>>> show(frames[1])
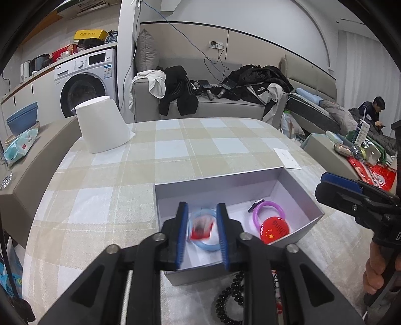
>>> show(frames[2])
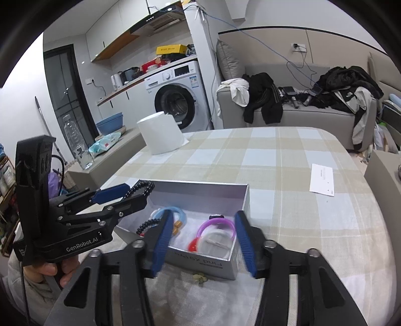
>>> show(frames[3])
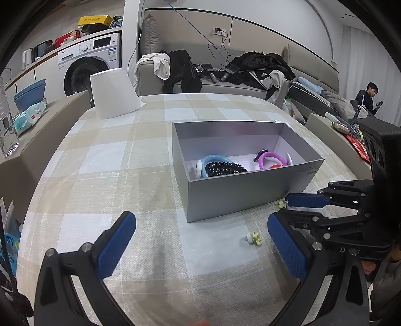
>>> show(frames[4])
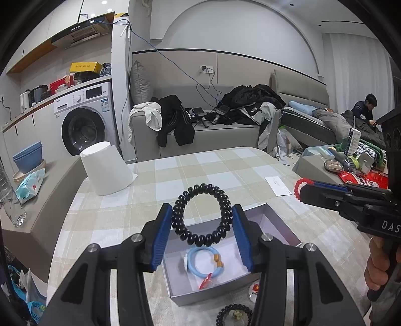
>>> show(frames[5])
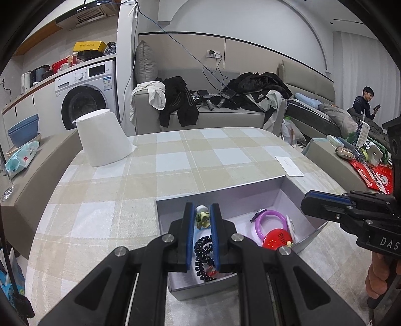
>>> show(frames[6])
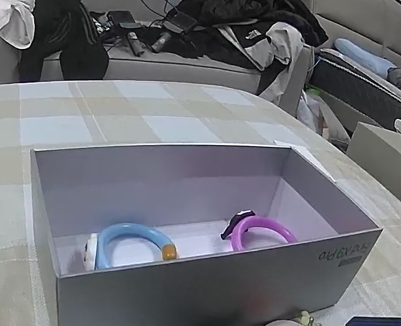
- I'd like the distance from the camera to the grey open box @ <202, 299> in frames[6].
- about 0.146 m
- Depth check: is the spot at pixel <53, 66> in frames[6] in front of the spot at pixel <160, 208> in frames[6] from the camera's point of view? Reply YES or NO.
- NO
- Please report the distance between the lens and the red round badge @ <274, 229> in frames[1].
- about 0.142 m
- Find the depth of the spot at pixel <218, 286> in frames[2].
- about 0.140 m
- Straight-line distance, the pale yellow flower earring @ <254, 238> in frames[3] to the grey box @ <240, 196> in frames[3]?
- about 0.046 m
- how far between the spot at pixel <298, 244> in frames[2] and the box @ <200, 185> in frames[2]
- about 0.152 m
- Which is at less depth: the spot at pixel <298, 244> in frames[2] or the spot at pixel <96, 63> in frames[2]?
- the spot at pixel <298, 244> in frames[2]
